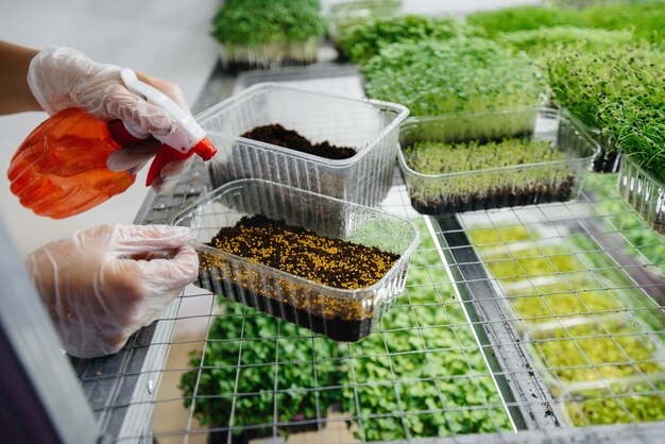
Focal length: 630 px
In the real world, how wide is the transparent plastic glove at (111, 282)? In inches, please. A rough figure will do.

4 in

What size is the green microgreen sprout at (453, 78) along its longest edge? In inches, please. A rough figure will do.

8 in

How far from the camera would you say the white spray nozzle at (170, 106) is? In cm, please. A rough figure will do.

49 cm

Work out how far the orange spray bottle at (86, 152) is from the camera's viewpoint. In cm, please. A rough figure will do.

52 cm

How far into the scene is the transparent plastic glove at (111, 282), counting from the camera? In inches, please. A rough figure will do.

16 in

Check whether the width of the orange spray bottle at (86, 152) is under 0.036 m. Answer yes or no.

No

